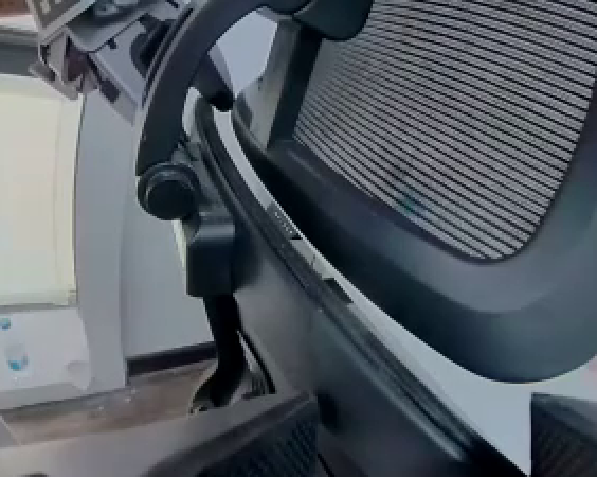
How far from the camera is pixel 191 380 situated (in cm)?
121.5

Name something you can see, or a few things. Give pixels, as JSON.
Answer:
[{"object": "headrest", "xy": [483, 66]}, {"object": "matching bar", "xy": [377, 386]}]

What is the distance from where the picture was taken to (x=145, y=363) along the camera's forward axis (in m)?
1.142

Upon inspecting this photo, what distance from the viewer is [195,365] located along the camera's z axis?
1.272 metres

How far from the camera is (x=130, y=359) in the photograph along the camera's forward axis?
1.087 m

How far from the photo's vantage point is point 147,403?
101.3 cm

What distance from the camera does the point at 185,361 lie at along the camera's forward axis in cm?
126.2
